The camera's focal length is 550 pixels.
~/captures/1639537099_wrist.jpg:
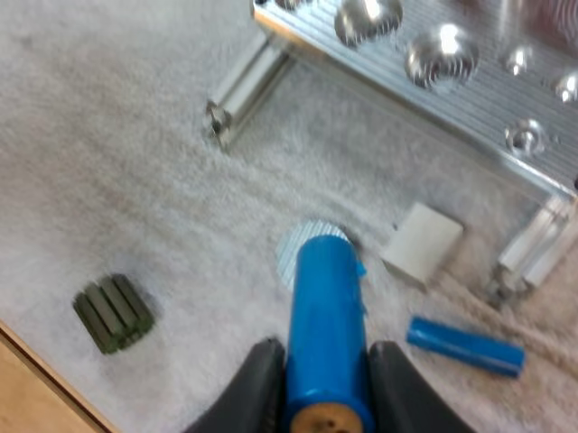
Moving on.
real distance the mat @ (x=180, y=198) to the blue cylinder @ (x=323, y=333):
0.318 meters.
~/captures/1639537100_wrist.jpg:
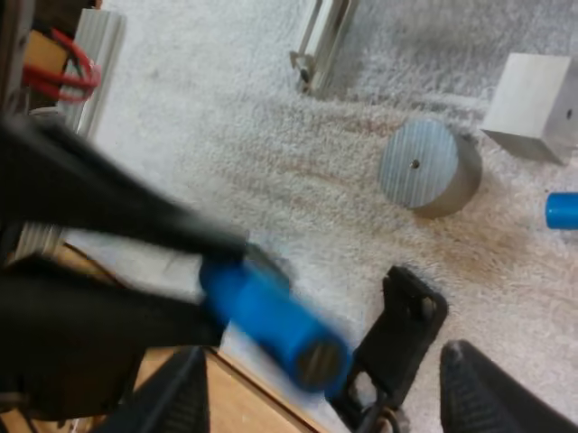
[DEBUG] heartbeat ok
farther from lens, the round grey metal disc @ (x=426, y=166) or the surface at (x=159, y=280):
The surface at (x=159, y=280).
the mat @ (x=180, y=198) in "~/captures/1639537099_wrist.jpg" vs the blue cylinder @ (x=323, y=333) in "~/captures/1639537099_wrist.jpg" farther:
The mat.
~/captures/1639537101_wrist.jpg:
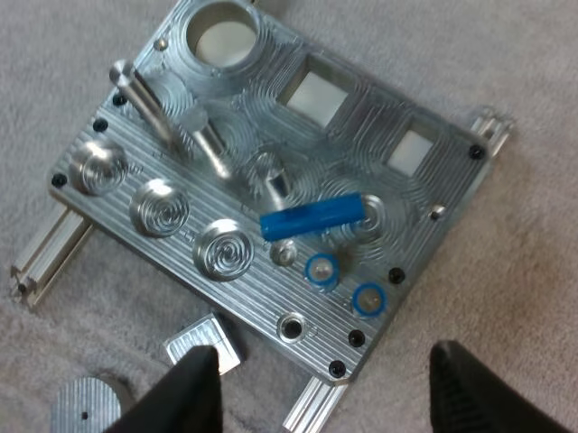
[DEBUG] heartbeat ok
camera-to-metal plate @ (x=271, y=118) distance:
0.371 meters.
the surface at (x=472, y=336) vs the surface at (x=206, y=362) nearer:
The surface at (x=206, y=362).
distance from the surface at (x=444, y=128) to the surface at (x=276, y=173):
0.121 meters.
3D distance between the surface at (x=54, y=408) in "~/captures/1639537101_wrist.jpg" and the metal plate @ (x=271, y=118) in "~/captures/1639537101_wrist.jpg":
0.244 meters.
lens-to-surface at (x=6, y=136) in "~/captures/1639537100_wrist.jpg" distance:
0.133 meters.
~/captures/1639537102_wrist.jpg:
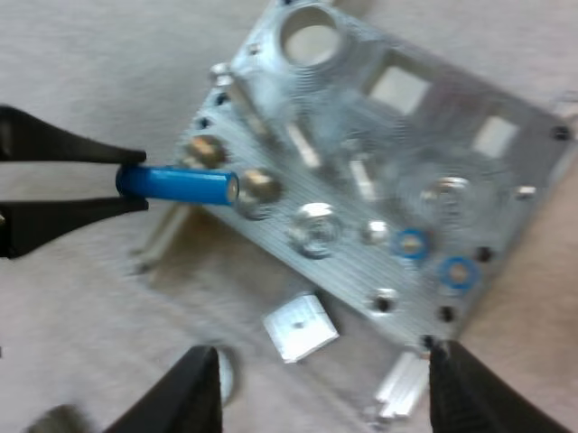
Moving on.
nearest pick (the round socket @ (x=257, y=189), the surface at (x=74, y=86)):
The round socket @ (x=257, y=189).
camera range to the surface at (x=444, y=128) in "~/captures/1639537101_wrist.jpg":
0.361 meters.
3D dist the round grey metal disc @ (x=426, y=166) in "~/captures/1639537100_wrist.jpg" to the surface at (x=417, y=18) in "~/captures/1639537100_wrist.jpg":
0.111 meters.
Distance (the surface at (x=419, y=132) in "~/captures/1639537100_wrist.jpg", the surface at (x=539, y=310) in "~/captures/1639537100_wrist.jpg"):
0.111 meters.
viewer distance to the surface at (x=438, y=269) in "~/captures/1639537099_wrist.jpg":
0.313 meters.
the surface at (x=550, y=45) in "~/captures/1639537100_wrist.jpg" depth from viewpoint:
0.289 meters.
